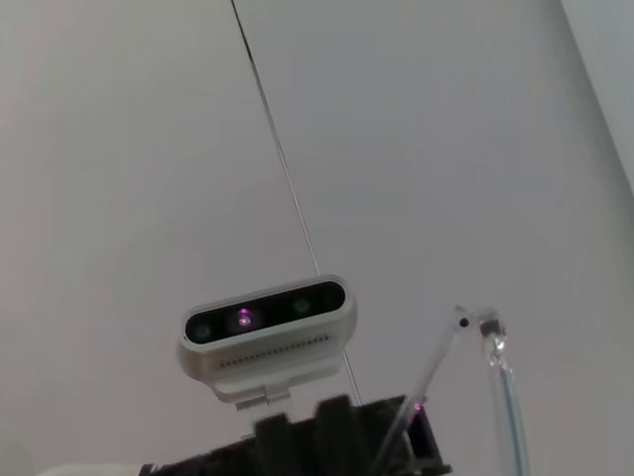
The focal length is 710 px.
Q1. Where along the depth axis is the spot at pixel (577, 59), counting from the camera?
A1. 850 millimeters

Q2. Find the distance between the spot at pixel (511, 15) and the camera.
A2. 857 millimeters

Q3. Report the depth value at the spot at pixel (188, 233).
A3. 824 millimeters

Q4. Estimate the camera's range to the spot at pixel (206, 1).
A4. 855 millimeters

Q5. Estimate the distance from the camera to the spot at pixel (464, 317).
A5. 813 millimeters

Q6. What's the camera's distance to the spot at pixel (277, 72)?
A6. 846 millimeters

